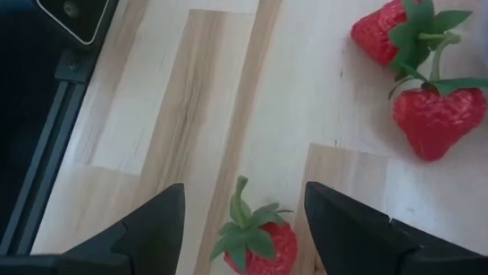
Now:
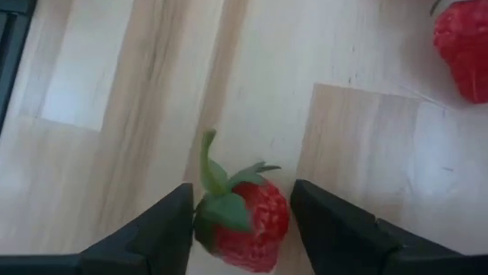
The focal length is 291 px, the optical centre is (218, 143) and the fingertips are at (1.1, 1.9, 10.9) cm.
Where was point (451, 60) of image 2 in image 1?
[405, 131]
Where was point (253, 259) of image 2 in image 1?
out of view
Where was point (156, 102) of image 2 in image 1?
[186, 154]
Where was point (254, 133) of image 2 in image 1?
[265, 178]
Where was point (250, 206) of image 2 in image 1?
[267, 236]
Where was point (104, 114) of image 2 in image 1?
[143, 162]
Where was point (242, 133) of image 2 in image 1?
[256, 178]
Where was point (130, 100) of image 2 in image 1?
[165, 152]
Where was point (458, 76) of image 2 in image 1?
[411, 141]
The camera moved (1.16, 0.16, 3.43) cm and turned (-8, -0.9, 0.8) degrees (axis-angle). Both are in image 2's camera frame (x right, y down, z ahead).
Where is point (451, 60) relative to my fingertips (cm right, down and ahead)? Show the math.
Same point in image 1: (405, 131)
Lens distortion: small
Corrected for the turn = (405, 131) rotated by (8, 0.9, -0.8) degrees = (414, 87)
Shift in x = 414 − 451 = -37 px
Pixels from centre = 414 − 218 = 196 px
Depth = (focal length × move right − pixels from centre × move ahead) ÷ shift = (291 × 1.16 − 196 × 3.43) ÷ (-37) = (337.56 − 672.28) ÷ (-37) = -334.72 ÷ (-37) = 9.0 cm
Right of the camera = (x − centre x) × depth ÷ focal length = (451 − 218) × 9.0 ÷ 291 = 7.2 cm
Down from the camera = (y − centre y) × depth ÷ focal length = (60 − 143) × 9.0 ÷ 291 = -2.6 cm
From the fingertips = (right, down, depth) − fingertips = (7.2, -2.6, 9.0) − (1.1, 1.9, 10.9) = (6.1, -4.5, -1.9) cm
Between the fingers? no
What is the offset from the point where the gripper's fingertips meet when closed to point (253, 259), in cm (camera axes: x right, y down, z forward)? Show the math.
Same point in image 1: out of view, so can't triangulate
Depth by eye ≈ 8.9 cm
Right of the camera = (x − centre x) × depth ÷ focal length = (253 − 218) × 8.9 ÷ 291 = 1.1 cm
Down from the camera = (y − centre y) × depth ÷ focal length = (259 − 143) × 8.9 ÷ 291 = 3.5 cm
From the fingertips = (right, down, depth) − fingertips = (1.1, 3.5, 8.9) − (1.1, 1.9, 10.9) = (0.0, 1.6, -2.0) cm
Between the fingers? yes
